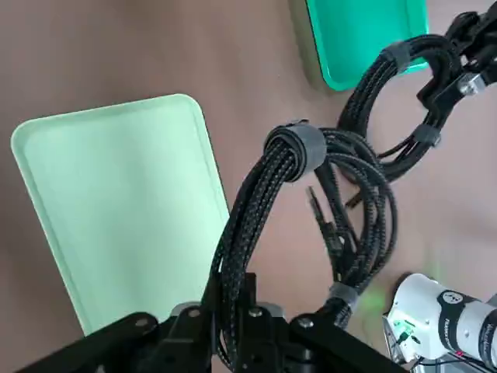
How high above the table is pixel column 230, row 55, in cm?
0.0
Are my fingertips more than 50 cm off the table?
nope
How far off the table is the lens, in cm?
49.5
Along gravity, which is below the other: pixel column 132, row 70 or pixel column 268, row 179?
pixel column 132, row 70
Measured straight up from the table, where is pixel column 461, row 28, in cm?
26.6
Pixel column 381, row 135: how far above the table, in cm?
1.9
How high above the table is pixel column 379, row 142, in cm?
2.2
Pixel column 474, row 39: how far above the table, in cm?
28.0
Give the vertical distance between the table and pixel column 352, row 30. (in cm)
1.5
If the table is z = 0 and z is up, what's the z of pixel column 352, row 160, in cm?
36.0
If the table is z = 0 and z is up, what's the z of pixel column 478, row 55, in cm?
28.7
